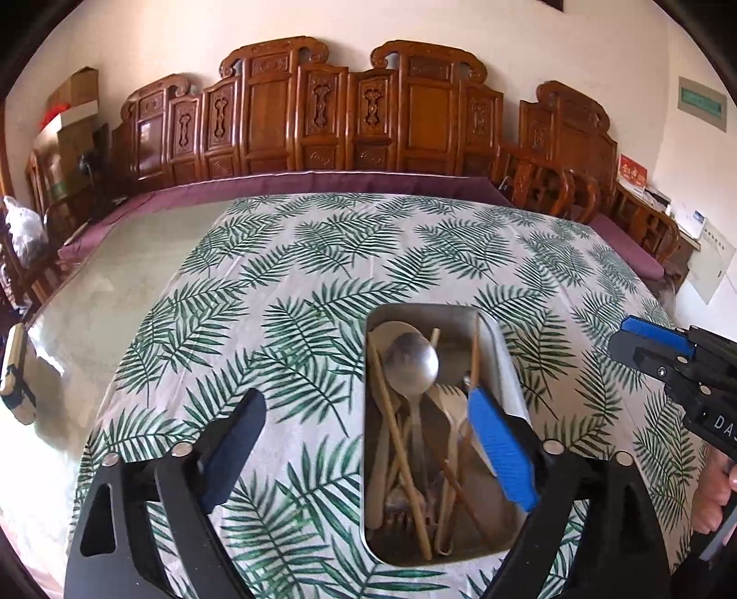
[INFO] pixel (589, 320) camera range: 12.9 in
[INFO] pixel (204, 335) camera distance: 11.1 in
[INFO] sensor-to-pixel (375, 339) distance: 9.8 in
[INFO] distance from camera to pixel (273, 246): 16.5 in
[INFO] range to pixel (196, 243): 17.0 in
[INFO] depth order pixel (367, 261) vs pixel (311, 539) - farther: pixel (367, 261)
